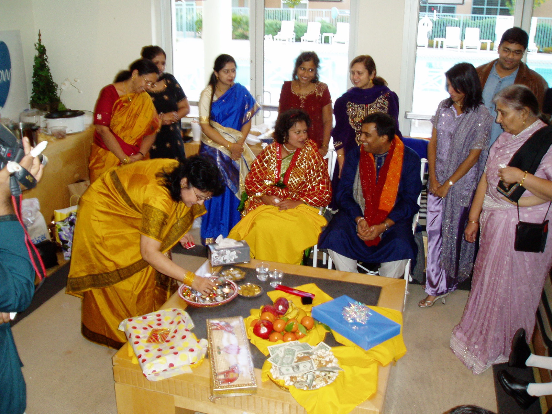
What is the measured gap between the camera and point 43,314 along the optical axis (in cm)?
308

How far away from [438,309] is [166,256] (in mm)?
1868

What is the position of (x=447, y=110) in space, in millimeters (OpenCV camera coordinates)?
(1048, -588, 3047)

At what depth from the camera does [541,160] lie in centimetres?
234

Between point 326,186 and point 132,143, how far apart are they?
1.40 m

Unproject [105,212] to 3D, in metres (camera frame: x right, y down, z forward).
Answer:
(-0.82, 0.03, 2.42)

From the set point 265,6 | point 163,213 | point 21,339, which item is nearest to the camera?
point 163,213

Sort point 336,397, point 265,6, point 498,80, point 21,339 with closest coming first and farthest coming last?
point 336,397, point 21,339, point 498,80, point 265,6

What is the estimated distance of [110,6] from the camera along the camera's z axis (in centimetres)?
468

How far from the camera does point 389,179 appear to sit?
10.3 ft

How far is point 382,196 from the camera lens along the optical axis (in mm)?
3133

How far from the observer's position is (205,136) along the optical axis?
3777 mm

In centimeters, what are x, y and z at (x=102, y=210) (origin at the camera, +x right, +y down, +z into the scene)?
(-84, 2, 242)

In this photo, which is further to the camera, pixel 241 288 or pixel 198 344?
pixel 241 288

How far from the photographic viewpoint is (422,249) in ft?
10.5

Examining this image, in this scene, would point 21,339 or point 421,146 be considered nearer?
point 21,339

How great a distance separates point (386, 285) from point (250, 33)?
3.12m

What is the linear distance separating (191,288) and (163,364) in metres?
0.55

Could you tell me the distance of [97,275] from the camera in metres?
2.49

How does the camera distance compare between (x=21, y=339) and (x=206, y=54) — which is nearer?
(x=21, y=339)

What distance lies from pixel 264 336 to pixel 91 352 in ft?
4.15

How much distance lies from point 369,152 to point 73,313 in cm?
210

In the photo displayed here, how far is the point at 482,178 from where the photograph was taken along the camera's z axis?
2.67 meters
